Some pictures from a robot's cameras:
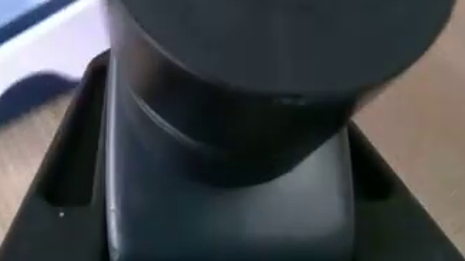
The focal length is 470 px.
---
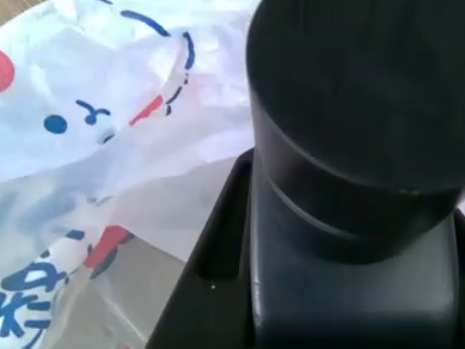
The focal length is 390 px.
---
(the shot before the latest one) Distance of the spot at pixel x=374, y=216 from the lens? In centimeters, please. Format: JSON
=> {"estimate_cm": 8.8}
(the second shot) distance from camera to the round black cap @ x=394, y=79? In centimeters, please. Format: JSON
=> {"estimate_cm": 4.3}
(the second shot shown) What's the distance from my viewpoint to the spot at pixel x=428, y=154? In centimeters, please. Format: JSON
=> {"estimate_cm": 4.1}
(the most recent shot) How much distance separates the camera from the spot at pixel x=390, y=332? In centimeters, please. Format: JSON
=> {"estimate_cm": 6.7}
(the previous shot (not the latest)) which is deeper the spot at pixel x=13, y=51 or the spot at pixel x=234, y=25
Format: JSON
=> {"estimate": "spot at pixel x=13, y=51"}
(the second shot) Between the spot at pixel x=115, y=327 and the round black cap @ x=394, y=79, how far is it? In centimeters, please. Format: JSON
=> {"estimate_cm": 17.2}
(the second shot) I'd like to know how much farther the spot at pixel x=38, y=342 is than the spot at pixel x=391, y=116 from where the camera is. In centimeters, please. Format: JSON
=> {"estimate_cm": 12.5}
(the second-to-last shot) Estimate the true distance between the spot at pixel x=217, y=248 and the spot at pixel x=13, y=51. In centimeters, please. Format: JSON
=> {"estimate_cm": 17.3}
